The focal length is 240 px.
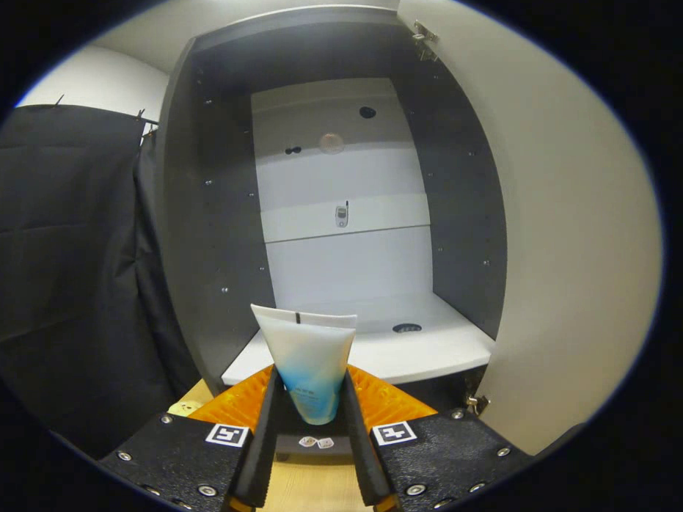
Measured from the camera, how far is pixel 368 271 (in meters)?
0.257

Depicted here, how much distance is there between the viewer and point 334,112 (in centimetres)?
23.8

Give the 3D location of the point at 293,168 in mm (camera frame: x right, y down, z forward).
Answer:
(-50, -111, 245)

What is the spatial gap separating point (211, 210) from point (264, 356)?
0.126m

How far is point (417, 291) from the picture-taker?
0.261m

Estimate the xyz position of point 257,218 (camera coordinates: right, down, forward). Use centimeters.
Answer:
(-8.6, -4.5, 23.8)

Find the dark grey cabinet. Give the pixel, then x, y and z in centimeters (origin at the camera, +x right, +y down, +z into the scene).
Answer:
(206,211), at (-8.9, -3.5, 14.1)

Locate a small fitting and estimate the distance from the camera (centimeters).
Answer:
(342, 215), 25.0 centimeters

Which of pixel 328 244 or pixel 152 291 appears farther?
pixel 152 291

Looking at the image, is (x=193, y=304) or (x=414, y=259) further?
(x=414, y=259)

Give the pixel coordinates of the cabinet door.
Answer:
[558, 233]

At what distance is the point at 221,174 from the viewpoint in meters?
0.164

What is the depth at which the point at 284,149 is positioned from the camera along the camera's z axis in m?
0.243

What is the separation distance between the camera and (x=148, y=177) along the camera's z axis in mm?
417

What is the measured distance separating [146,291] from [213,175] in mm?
416

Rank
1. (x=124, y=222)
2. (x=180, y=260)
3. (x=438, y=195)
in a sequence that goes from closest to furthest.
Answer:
(x=180, y=260), (x=438, y=195), (x=124, y=222)

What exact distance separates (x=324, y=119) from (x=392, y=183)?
0.386 feet

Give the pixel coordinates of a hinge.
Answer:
(426, 37)

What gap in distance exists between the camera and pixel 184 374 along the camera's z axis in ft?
1.296

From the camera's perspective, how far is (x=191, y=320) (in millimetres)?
110

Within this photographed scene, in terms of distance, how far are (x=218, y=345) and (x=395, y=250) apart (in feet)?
0.652
